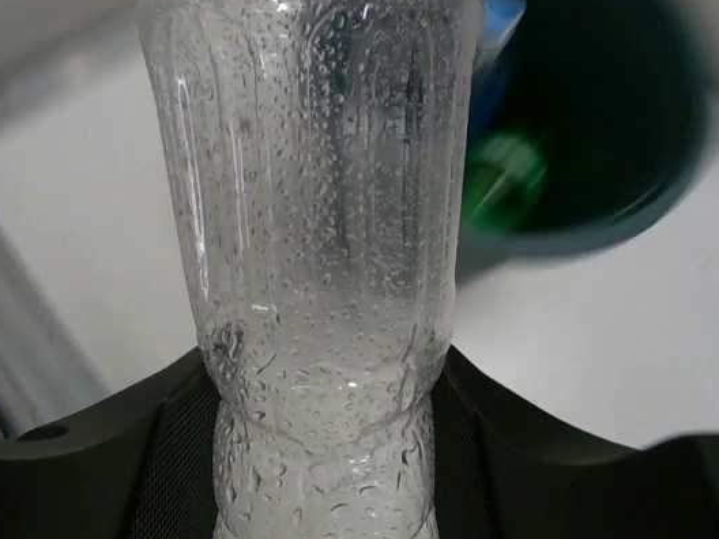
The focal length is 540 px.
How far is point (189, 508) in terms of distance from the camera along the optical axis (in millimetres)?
103

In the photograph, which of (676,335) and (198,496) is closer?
(198,496)

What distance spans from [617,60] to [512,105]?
0.082 metres

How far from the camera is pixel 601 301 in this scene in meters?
0.509

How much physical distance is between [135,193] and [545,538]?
1.616 ft

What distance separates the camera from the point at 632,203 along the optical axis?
29.0 centimetres

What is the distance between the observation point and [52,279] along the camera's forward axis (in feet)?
1.502

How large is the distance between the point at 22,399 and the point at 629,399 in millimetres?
531

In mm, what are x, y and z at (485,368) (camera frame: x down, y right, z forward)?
(89, 113, 481)

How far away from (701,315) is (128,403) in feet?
1.857

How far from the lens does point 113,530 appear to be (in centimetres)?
7.1

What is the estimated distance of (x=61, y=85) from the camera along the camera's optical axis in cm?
50.3

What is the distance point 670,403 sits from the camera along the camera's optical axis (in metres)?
0.492

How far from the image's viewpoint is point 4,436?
41.6 centimetres

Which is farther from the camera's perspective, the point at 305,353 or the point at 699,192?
the point at 699,192

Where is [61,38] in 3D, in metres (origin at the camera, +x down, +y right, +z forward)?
(-0.240, -0.310, 0.549)

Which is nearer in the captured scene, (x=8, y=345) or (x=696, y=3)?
(x=8, y=345)

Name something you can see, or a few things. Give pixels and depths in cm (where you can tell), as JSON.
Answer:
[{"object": "clear bottle", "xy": [320, 256]}, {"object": "white desk", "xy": [53, 256], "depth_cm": 46.3}, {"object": "blue-capped bottle", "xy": [499, 17], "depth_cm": 31.8}, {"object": "dark teal bin", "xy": [640, 120], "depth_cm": 33.6}]
